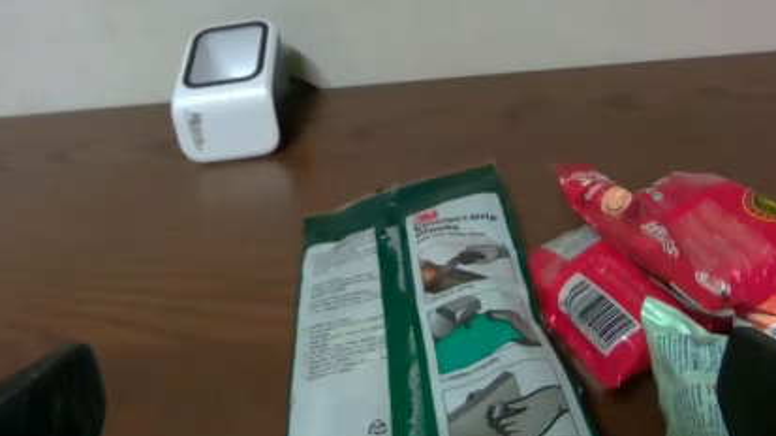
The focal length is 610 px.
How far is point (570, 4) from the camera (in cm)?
57.1
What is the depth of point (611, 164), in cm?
43.6
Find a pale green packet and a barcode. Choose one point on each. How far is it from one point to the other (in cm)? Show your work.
Pale green packet: pixel (699, 348), depth ~ 23.9 cm
Barcode: pixel (600, 318), depth ~ 27.9 cm
Gap in the image plane ~ 2.6 cm
Depth gap = 27.9 - 23.9 = 4.0 cm
Straight-line distance = sqrt(gap in the image plane**2 + depth gap**2) = sqrt(2.6**2 + 4.0**2) = 4.8 cm
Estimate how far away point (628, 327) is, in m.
0.27
